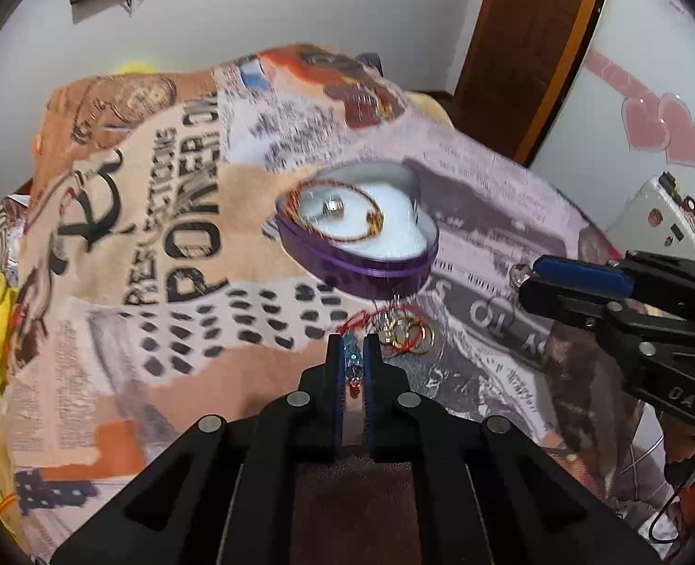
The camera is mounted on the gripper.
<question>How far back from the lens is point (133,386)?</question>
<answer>Roughly 9.4 centimeters</answer>
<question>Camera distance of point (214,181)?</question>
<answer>Roughly 19.0 centimeters</answer>
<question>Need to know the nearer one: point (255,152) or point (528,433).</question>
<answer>Point (528,433)</answer>
